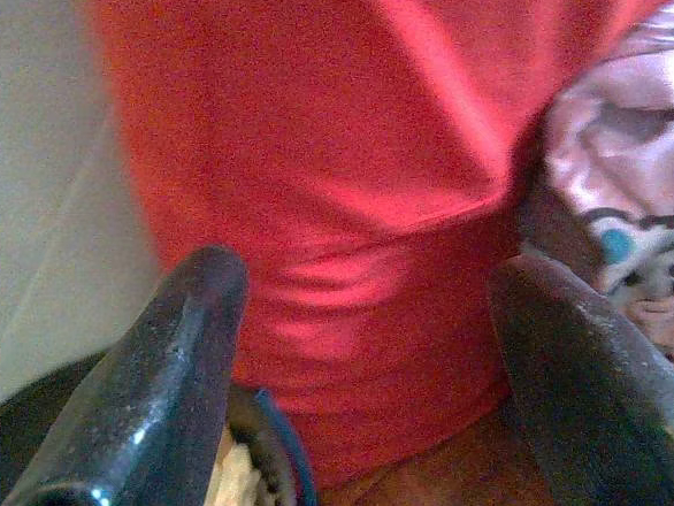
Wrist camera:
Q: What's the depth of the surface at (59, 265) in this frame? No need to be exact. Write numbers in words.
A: Three hundred seventy-eight millimetres.
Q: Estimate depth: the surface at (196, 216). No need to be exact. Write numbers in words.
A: Two hundred thirty-three millimetres.
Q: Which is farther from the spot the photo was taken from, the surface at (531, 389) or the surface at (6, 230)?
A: The surface at (6, 230).
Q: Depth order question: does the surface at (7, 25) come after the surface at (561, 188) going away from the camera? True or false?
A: False.
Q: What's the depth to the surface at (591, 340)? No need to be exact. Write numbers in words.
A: Sixty-seven millimetres.
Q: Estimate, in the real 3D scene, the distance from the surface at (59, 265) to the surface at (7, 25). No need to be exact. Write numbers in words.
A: One hundred eighty-nine millimetres.
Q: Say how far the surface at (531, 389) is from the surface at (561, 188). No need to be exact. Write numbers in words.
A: Three hundred five millimetres.
